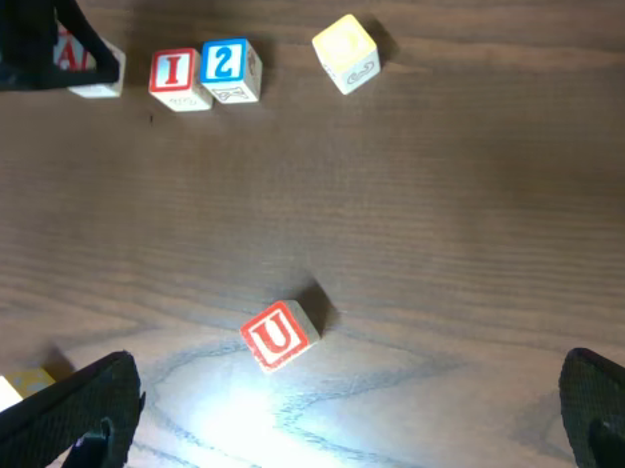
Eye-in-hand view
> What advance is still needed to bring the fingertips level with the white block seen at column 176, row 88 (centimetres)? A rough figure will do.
About 21 centimetres
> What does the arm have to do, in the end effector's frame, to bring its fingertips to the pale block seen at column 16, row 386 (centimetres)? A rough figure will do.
Left 20 centimetres, down 13 centimetres, forward 13 centimetres
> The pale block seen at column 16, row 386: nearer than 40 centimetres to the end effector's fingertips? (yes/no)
Yes
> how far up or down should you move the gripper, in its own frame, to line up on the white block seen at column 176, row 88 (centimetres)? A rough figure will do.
Up 4 centimetres
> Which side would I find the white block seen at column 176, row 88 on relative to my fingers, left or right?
Left
